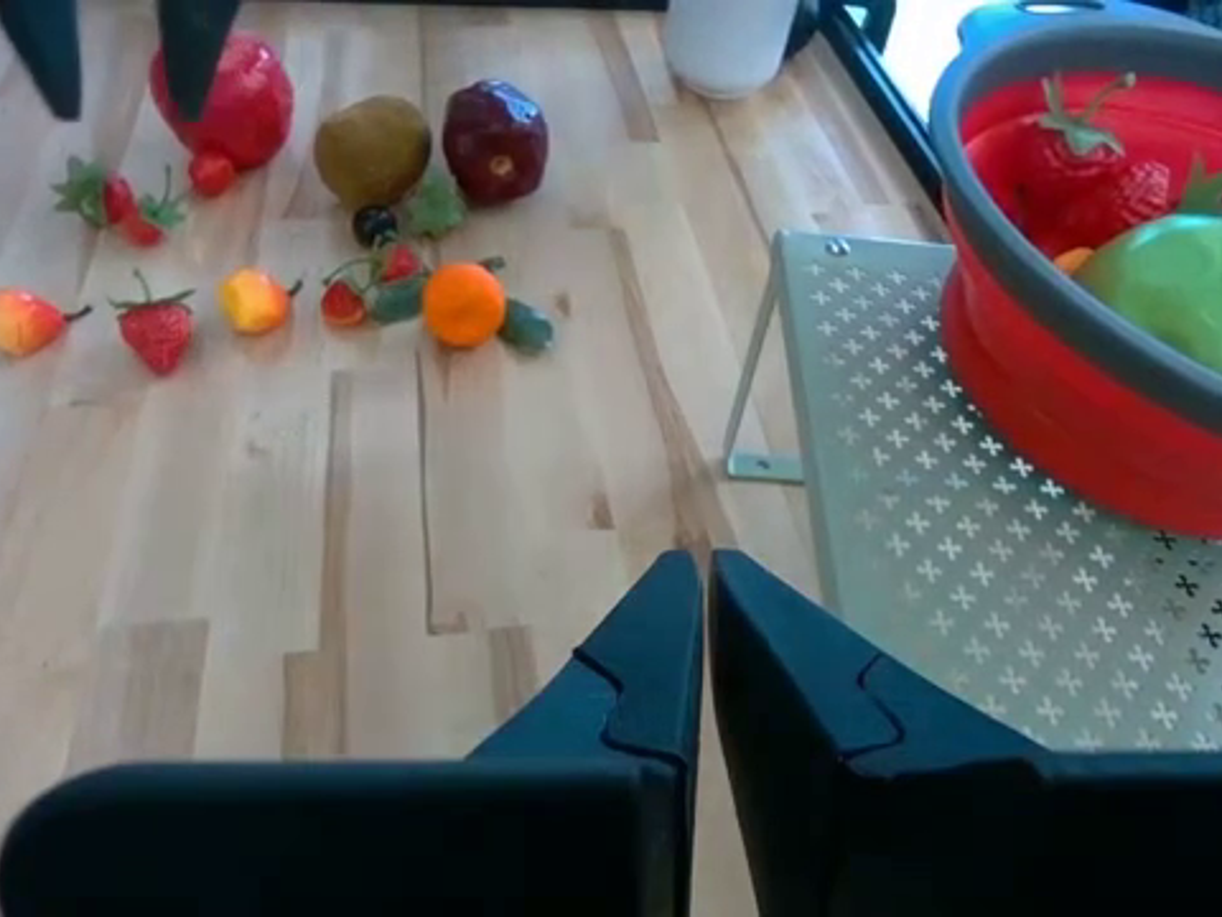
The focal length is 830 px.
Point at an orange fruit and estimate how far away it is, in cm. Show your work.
Position in the image: (462, 296)
Edges: (464, 263), (464, 347)
Apparent size = 347 − 263 = 84 px
True size ≈ 4.3 cm
Distance = focal length × true size / apparent size = 830 × 4.3 / 84 = 42.5 cm
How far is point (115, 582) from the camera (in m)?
0.344
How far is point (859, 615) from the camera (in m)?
0.221
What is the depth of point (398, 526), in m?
0.376
